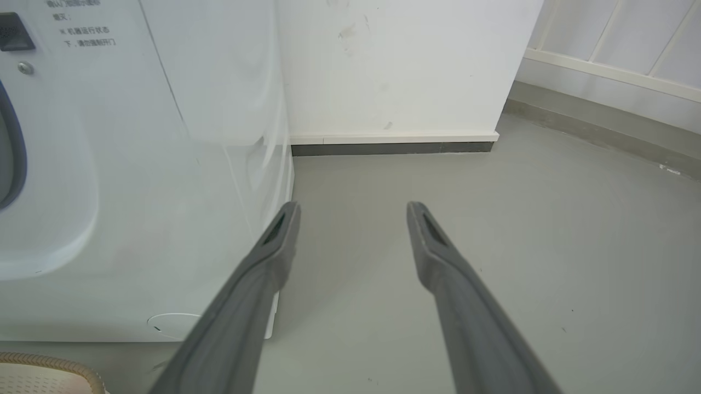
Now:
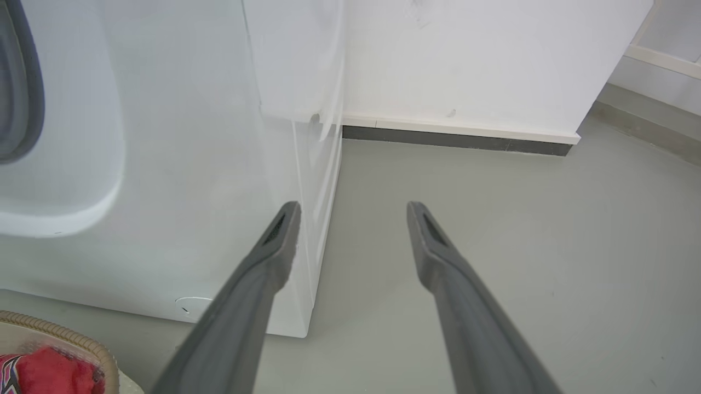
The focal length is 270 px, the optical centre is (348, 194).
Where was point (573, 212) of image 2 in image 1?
[498, 199]
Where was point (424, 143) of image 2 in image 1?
[369, 153]
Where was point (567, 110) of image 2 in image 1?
[484, 113]
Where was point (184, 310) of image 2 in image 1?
[156, 328]
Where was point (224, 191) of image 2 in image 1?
[181, 217]
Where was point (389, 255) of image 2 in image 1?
[343, 257]
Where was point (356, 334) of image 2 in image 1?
[319, 328]
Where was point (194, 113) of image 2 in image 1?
[152, 164]
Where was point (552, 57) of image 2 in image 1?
[462, 71]
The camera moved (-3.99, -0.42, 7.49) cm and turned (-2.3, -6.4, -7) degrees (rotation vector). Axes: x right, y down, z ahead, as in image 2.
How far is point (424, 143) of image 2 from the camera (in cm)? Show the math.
Match in image 1: (369, 153)
Lens distortion: small
Without the rotation = (369, 153) rotated by (2.3, 6.4, 7) degrees = (406, 146)
Parallax in x = 406 - 424 = -18 px
Pixels from centre = 406 - 348 = 58 px
Depth = (focal length * move right - pixels from centre * move ahead) / parallax = (270 * (-3.99) - 58 * 7.49) / (-18) = (-1077.3 - 434.42) / (-18) = -1511.72 / (-18) = 84.0 cm
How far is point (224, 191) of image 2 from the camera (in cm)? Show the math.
Match in image 1: (181, 217)
Lens distortion: small
Without the rotation = (181, 217) rotated by (2.3, 6.4, 7) degrees = (219, 188)
Parallax in x = 219 - 224 = -5 px, too small to triangulate
Depth by eye: about 18.7 cm
